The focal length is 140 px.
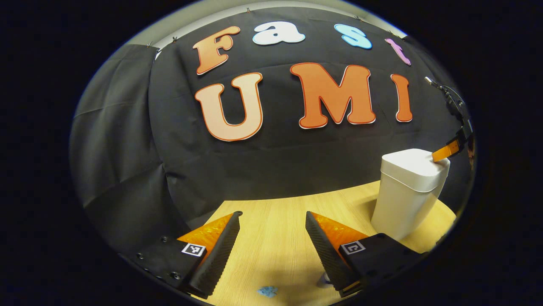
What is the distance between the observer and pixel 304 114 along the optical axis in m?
0.496

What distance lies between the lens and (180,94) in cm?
51.4

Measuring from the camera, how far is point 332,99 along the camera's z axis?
45.3 cm

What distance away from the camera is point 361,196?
19.92 inches

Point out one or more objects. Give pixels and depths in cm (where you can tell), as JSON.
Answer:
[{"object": "small blue crumpled paper", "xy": [267, 291]}, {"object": "wooden table", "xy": [271, 250], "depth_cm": 34.3}, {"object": "white desktop bin", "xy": [407, 195]}]

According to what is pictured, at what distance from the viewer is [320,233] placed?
93 millimetres

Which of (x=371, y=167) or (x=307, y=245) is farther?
(x=371, y=167)

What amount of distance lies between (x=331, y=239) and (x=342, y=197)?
1.865 ft

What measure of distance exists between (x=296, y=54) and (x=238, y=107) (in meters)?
0.363

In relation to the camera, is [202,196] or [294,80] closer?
[294,80]

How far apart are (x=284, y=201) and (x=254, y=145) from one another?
338 mm

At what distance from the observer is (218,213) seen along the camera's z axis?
1.977 ft

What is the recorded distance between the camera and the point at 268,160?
588mm

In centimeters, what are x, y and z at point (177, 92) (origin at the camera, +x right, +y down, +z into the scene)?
(-48.6, -37.1, 50.1)

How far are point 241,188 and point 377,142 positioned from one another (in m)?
0.709

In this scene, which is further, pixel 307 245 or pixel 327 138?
pixel 327 138

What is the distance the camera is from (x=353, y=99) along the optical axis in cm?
43.4

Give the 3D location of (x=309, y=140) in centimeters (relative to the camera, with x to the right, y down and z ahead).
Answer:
(15.3, -7.4, 53.6)
